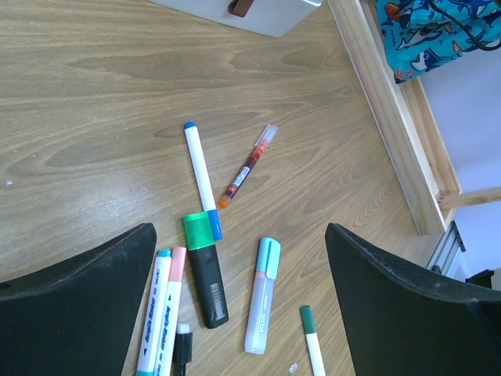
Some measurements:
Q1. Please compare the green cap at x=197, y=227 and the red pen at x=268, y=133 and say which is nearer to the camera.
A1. green cap

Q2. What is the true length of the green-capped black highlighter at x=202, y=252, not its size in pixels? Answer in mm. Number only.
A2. 105

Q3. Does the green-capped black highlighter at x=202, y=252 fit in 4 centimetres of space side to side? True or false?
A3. True.

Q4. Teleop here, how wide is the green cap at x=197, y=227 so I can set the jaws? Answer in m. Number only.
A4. 0.025

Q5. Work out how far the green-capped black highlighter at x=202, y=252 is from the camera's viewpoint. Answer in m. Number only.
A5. 0.281

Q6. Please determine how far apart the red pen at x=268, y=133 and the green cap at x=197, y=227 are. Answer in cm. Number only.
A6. 17.0

